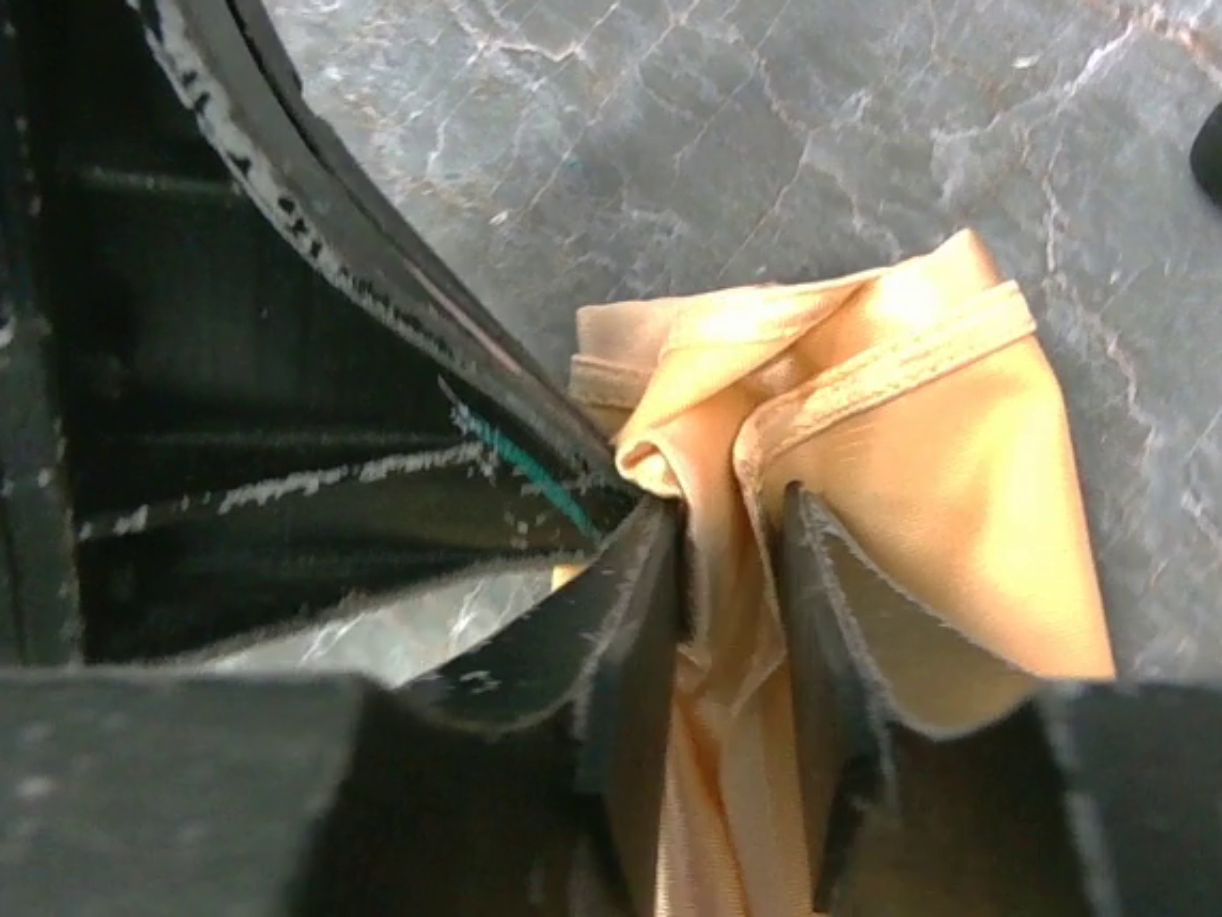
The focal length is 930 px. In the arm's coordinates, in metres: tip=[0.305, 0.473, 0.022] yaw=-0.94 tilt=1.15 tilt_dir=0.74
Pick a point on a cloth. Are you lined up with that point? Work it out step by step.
Cloth: pixel (862, 387)
Going straight down, the gripper lands at: (731, 511)
Error right in the picture ≈ 0.022 m
Error up in the picture ≈ 0.018 m
Picture right, in the arm's axes = (cos(yaw), sin(yaw)) = (cos(-0.94), sin(-0.94)) = (0.590, -0.808)
Picture up, in the arm's axes = (-sin(yaw), cos(yaw)) = (0.808, 0.590)
Move = error right × picture right + error up × picture up = 0.022 × (0.590, -0.808) + 0.018 × (0.808, 0.590) = (0.028, -0.007) m
Goal = tip + move = (0.305, 0.473) + (0.028, -0.007) = (0.333, 0.466) m
Length of the move = √(0.028² + (-0.007)²) = 0.029 m
Lined up (within 0.02 m)? 0.029 ≥ 0.02, so no
